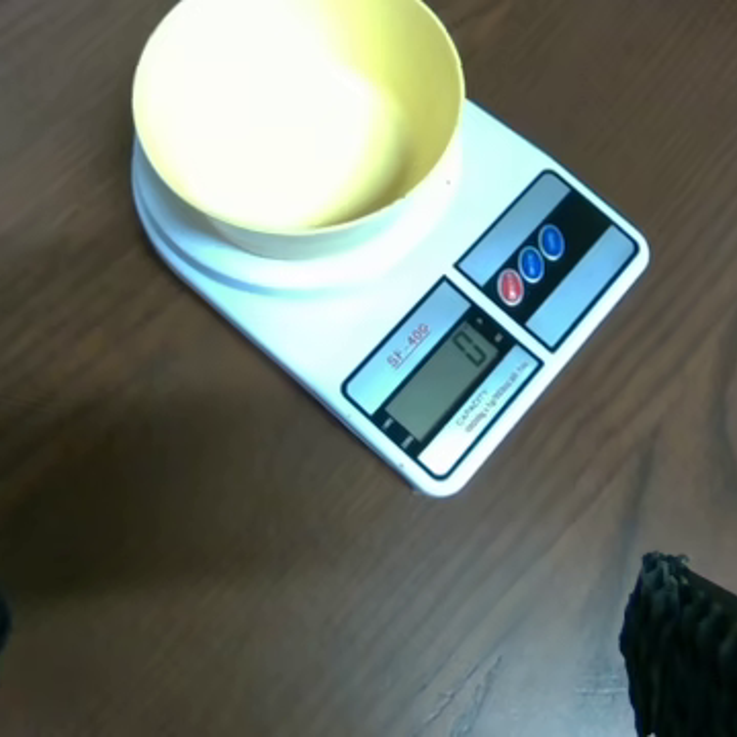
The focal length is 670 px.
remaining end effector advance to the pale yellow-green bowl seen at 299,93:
0.236 m
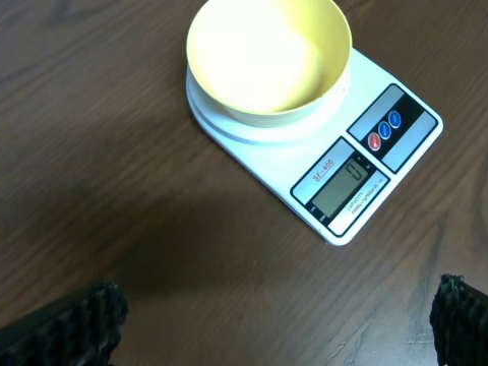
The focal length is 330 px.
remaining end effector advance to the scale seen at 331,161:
0.183 m
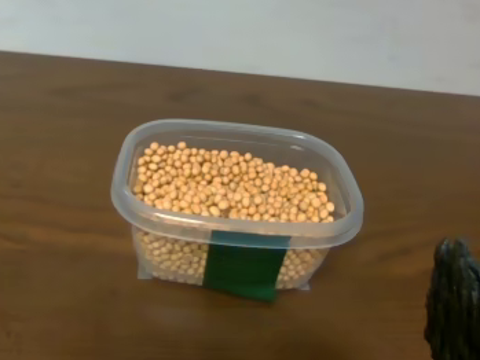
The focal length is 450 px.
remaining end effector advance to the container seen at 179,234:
0.138 m
